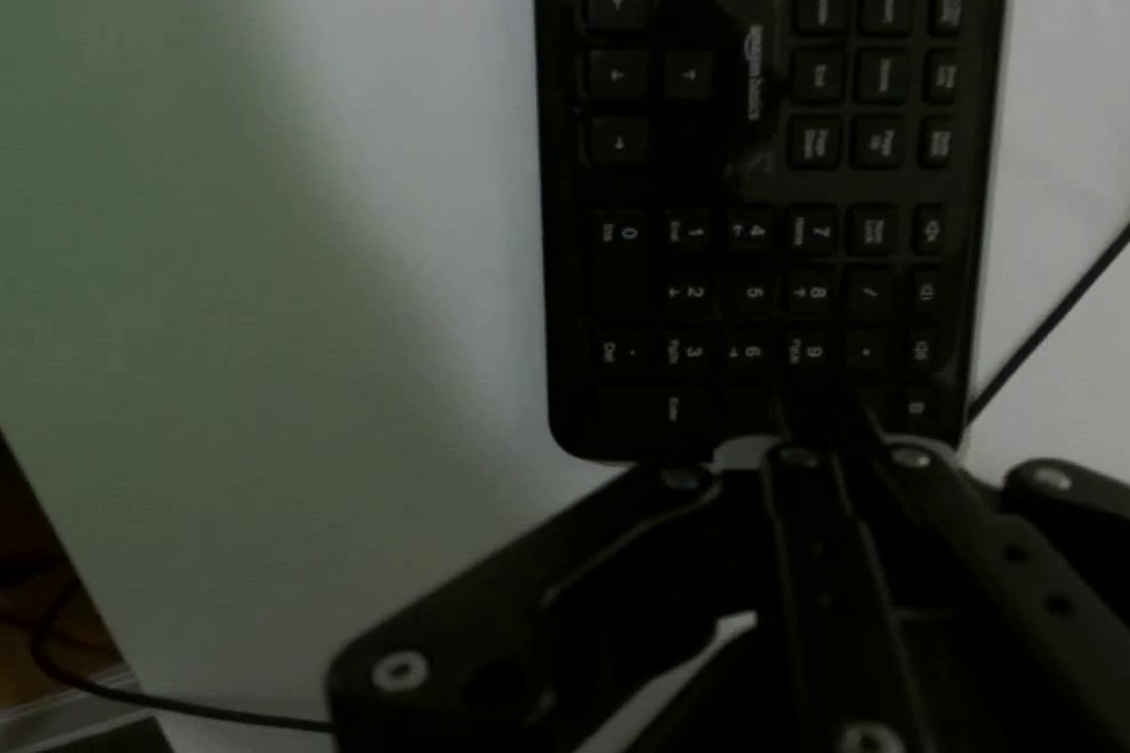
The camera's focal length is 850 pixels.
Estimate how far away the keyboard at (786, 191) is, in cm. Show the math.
Actual span ≈ 13.6 cm
Edges: (542, 191), (987, 191)
Span in the image = 987 − 542 = 445 px
Distance = focal length × actual span ÷ span in the image = 850 × 13.6 ÷ 445 = 26.0 cm
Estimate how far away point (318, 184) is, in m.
0.257
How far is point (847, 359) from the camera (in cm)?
26.9
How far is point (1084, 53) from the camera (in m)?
0.272
